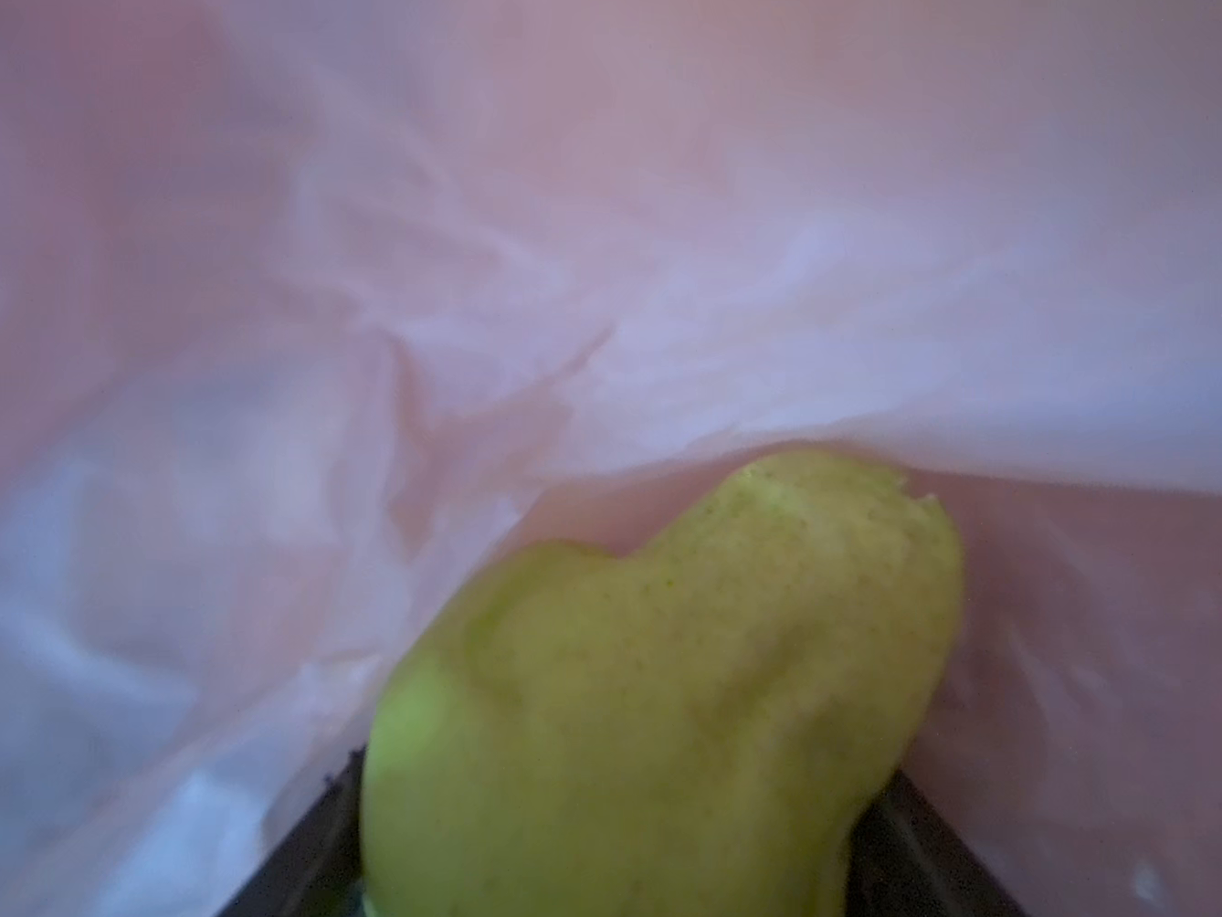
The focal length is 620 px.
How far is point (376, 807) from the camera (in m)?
0.07
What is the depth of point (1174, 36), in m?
0.10
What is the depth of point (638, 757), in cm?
6.7
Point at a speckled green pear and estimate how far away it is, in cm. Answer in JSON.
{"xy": [662, 680], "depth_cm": 7.0}
